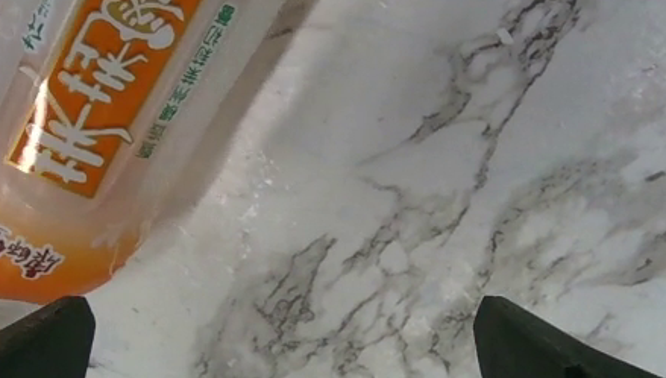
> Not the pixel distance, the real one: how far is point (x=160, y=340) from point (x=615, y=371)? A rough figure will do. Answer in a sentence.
My estimate is 0.18 m.
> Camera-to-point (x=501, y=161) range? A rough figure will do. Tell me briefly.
0.19 m from the camera.
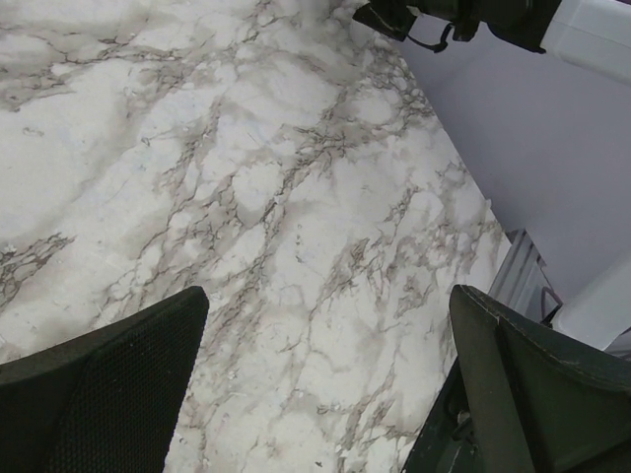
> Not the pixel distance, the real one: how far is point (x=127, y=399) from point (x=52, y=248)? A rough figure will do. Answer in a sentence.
My estimate is 0.26 m.
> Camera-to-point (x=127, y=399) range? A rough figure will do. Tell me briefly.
0.10 m from the camera.
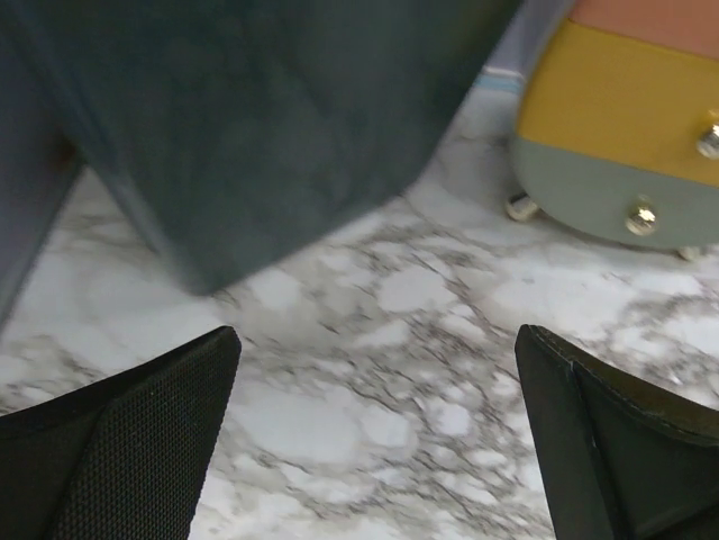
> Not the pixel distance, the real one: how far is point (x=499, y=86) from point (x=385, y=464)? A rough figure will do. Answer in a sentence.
My estimate is 0.39 m.
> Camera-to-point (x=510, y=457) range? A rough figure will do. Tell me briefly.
0.30 m from the camera.
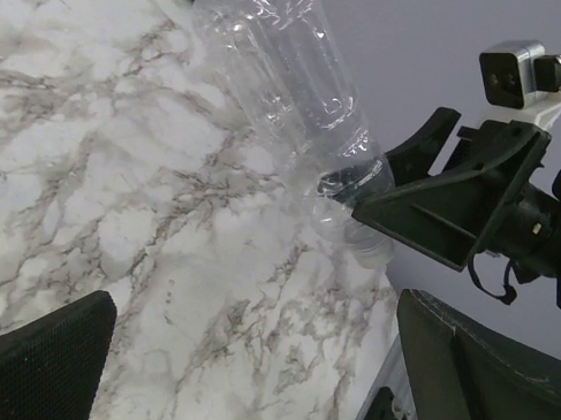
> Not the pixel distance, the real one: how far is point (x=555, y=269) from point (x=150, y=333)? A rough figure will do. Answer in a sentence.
My estimate is 0.33 m.
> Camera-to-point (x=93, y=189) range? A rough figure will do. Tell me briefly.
0.43 m from the camera.
